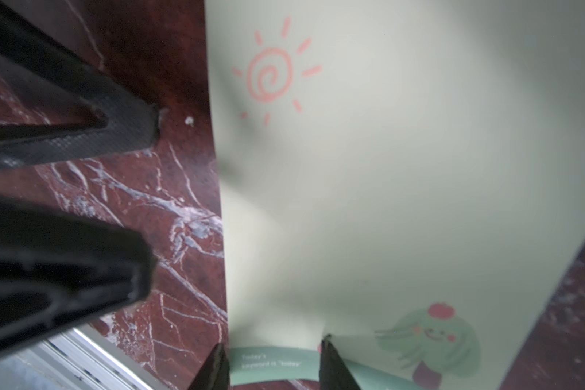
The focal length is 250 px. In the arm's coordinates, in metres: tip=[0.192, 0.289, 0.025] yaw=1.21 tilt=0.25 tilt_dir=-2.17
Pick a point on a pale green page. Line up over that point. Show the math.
Pale green page: at (421, 131)
Where the gripper would land: (274, 350)
Offset right in the image ≈ 0.036 m
Offset up in the image ≈ 0.079 m
Image right, in the arm's axes = (cos(yaw), sin(yaw)) = (cos(1.21), sin(1.21)) = (0.353, 0.936)
Image up, in the arm's axes = (-sin(yaw), cos(yaw)) = (-0.936, 0.353)
Move = offset right · image right + offset up · image up = 0.036 · (0.353, 0.936) + 0.079 · (-0.936, 0.353) = (-0.061, 0.062) m
New position = tip + move = (0.192, 0.289) + (-0.061, 0.062) = (0.131, 0.351) m
Length of the move = √((-0.061)² + 0.062²) = 0.087 m
Lined up before the move (within 0.02 m)? 0.087 ≥ 0.02, so no
